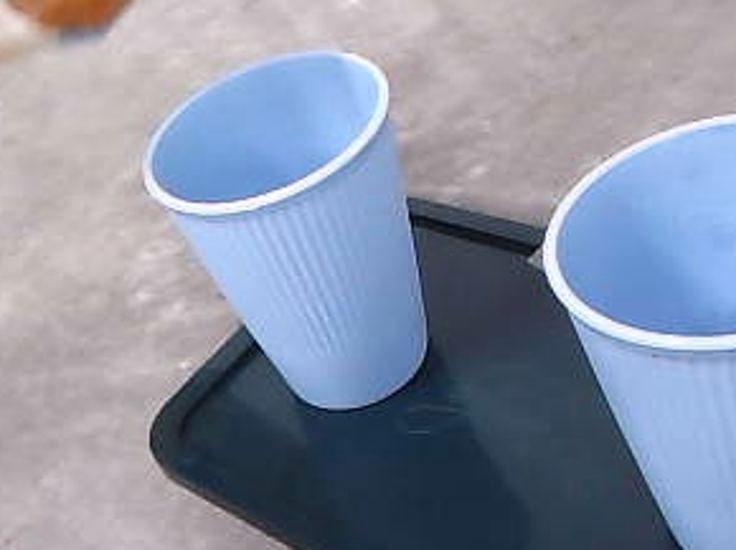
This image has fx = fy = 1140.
camera to the tray at column 491, row 513 distance pls -> From the viewpoint of this photo, the tray at column 491, row 513 is 35.6 centimeters away.
Please tell me the depth of the spot at column 453, row 353 as seen from the camera. -> Along the camera's viewing axis, the spot at column 453, row 353 is 41.5 centimeters out.
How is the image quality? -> The photo is bright but a little soft, with a blurry top-left corner.
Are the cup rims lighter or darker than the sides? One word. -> Lighter
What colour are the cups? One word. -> Blue
Depth estimate for the spot at column 171, row 361, please. -> The z-distance from the camera to the spot at column 171, row 361 is 46.5 centimeters.
